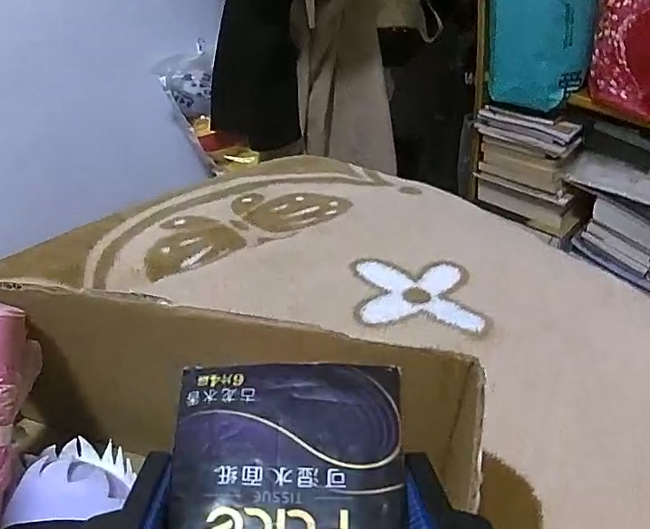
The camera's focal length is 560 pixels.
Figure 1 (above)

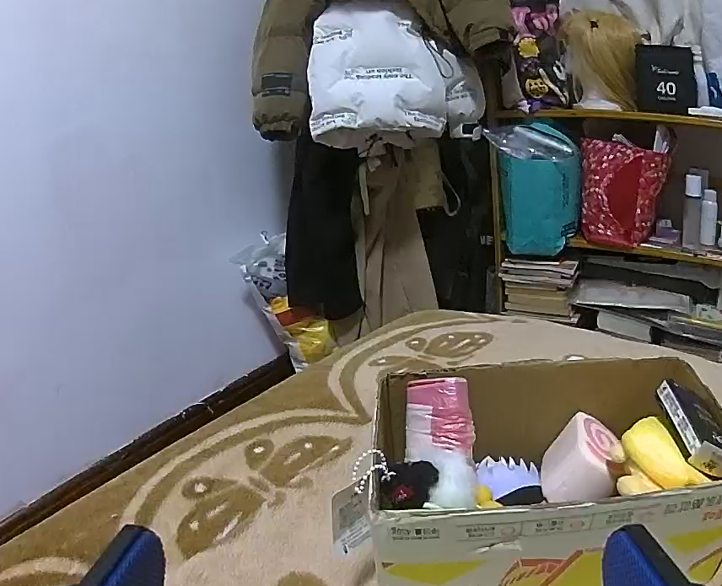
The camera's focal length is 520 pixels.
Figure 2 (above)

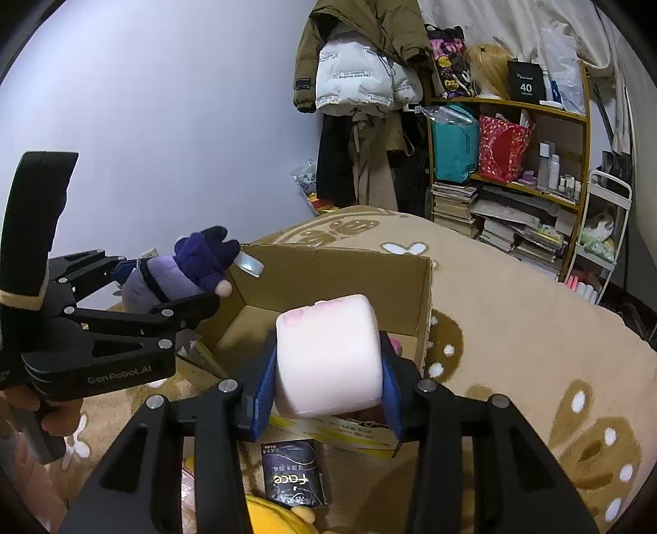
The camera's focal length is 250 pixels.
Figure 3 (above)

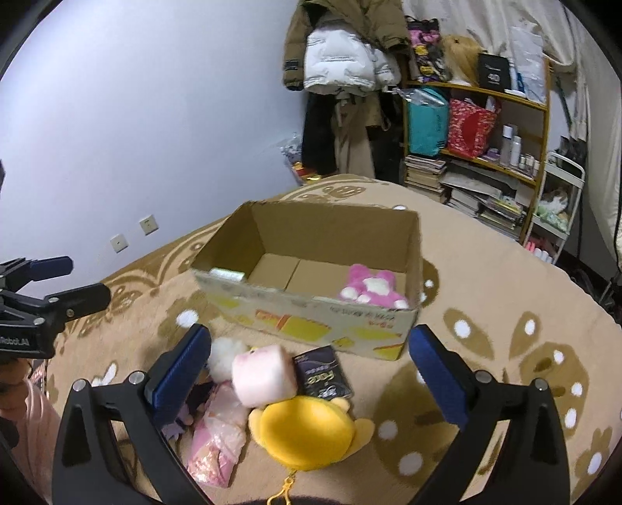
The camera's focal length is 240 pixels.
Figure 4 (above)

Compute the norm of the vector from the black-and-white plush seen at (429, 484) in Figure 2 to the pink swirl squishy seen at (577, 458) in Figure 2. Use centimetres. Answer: A straight line from the black-and-white plush seen at (429, 484) in Figure 2 to the pink swirl squishy seen at (577, 458) in Figure 2 would be 10.7 cm long.
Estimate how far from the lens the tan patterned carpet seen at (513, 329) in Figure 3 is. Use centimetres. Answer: The z-distance from the camera to the tan patterned carpet seen at (513, 329) in Figure 3 is 24.9 cm.
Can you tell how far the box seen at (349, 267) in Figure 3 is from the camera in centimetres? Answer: From where the picture was taken, the box seen at (349, 267) in Figure 3 is about 23.6 cm away.
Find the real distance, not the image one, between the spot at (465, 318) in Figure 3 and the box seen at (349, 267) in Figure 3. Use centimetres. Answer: The distance of the spot at (465, 318) in Figure 3 from the box seen at (349, 267) in Figure 3 is about 17.0 cm.
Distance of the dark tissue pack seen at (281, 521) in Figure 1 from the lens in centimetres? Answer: The distance from the camera to the dark tissue pack seen at (281, 521) in Figure 1 is 9.1 cm.
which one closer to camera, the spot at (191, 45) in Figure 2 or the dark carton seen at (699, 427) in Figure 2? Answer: Comparing the spot at (191, 45) in Figure 2 and the dark carton seen at (699, 427) in Figure 2, the smaller distance from the camera belongs to the dark carton seen at (699, 427) in Figure 2.
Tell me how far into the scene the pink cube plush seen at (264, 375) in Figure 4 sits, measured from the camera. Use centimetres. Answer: The pink cube plush seen at (264, 375) in Figure 4 lies at roughly 19.1 cm from the camera.
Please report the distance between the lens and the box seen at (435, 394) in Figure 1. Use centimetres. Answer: Along the camera's viewing axis, the box seen at (435, 394) in Figure 1 is 18.3 cm out.
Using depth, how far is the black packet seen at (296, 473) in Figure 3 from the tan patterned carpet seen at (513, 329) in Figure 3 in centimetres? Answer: The black packet seen at (296, 473) in Figure 3 and the tan patterned carpet seen at (513, 329) in Figure 3 sit about 28.9 cm from each other.
